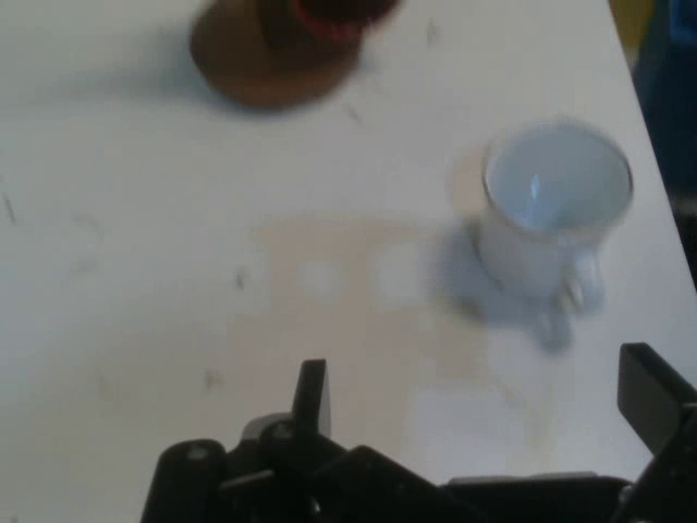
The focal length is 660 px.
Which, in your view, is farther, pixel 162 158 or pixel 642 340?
pixel 162 158

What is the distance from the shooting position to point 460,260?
450 millimetres

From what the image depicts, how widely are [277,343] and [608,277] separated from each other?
22.2 cm

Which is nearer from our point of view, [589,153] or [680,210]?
[589,153]

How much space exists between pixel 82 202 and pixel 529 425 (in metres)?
0.355

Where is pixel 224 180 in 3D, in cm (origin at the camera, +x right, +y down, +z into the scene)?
(-9.5, -6.1, 50.0)

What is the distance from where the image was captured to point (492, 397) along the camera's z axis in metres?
0.401

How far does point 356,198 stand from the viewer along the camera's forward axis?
1.584 feet

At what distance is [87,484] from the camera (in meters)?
0.391

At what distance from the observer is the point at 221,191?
0.495 meters

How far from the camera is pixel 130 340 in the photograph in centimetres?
43.7

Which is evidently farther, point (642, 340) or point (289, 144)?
point (289, 144)

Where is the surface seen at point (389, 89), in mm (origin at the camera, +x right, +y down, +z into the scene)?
(32, -139, 536)

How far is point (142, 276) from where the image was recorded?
46.2cm

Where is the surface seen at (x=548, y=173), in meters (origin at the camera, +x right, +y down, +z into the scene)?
(0.124, -0.054, 0.414)

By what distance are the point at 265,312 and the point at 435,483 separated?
0.154 m

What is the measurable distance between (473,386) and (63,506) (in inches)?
9.88

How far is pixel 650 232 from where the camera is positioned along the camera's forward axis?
1.480 feet

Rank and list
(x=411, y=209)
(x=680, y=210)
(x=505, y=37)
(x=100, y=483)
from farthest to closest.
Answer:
(x=680, y=210), (x=505, y=37), (x=411, y=209), (x=100, y=483)

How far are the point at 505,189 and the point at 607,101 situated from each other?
0.168m

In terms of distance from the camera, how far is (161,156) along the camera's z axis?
51.6 centimetres

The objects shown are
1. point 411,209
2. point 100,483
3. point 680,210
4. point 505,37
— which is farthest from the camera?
point 680,210

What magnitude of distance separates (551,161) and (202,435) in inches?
10.68
